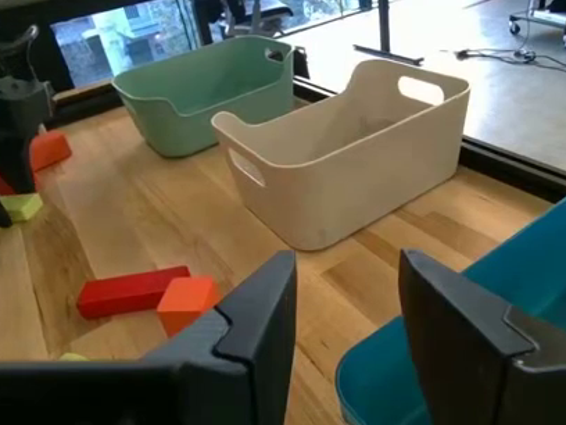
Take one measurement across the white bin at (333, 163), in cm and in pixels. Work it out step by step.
True size ~ 20.1 cm
Edge pixels: (240, 191), (465, 111)
Apparent size = sqrt((465 - 240)**2 + (191 - 111)**2) = 239 px
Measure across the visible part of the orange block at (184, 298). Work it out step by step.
True size ~ 3.9 cm
Edge pixels: (160, 318), (211, 278)
Apparent size = sqrt((211 - 160)**2 + (318 - 278)**2) = 65 px
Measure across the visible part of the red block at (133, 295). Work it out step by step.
True size ~ 2.5 cm
Edge pixels: (130, 275), (136, 310)
Apparent size = sqrt((136 - 130)**2 + (310 - 275)**2) = 36 px
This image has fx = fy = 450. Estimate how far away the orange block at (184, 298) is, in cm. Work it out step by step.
Depth = focal length * true size / apparent size = 450 * 3.9 / 65 = 27.0 cm
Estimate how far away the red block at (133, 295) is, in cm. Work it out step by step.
Depth = focal length * true size / apparent size = 450 * 2.5 / 36 = 31.2 cm
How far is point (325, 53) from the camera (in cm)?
349.4
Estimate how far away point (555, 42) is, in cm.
318.2
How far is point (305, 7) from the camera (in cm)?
381.6
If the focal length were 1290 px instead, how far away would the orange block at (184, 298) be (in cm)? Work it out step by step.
Depth = focal length * true size / apparent size = 1290 * 3.9 / 65 = 77.4 cm
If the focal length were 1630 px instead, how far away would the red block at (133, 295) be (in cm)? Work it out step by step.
Depth = focal length * true size / apparent size = 1630 * 2.5 / 36 = 113.2 cm
